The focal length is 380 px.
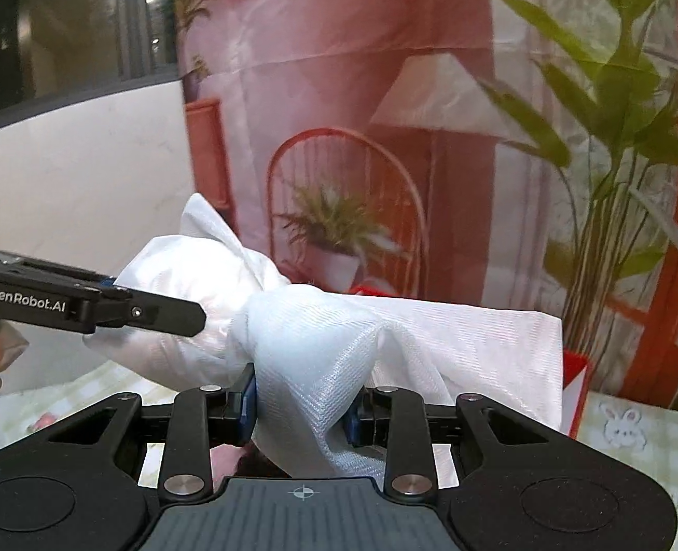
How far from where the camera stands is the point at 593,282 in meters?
0.493

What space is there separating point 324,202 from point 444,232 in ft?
0.895

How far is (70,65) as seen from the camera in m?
0.936

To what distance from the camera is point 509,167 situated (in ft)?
1.731

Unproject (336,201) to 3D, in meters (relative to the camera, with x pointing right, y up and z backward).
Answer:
(-0.003, 0.151, -0.775)

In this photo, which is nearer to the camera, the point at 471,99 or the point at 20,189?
the point at 471,99

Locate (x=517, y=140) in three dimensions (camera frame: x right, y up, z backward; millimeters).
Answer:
(266, 196, -501)

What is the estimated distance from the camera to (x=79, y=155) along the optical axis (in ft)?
3.177

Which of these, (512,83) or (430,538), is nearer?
(430,538)

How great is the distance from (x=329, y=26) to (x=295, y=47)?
98mm

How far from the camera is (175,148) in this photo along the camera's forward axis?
113.6cm

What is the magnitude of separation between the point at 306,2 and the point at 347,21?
0.113m

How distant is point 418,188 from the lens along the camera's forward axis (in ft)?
2.115

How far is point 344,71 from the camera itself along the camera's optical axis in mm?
640

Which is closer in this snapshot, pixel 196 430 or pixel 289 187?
pixel 196 430

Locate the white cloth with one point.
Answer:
(447, 348)

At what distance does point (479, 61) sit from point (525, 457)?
57.9 centimetres

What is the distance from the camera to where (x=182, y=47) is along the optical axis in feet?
2.938
